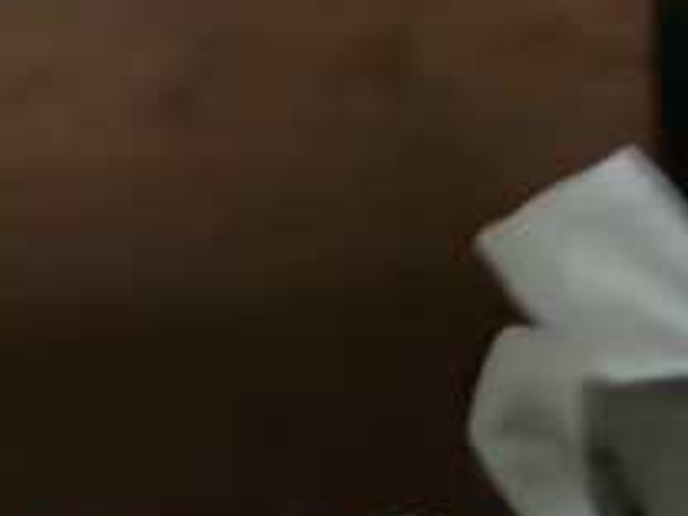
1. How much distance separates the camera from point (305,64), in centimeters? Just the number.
49.4
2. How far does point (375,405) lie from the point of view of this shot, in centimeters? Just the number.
42.4
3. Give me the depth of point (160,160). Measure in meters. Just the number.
0.469
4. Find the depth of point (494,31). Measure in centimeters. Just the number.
50.6
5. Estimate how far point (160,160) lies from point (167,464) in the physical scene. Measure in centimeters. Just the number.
13.7
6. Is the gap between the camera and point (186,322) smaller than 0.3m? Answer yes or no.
No
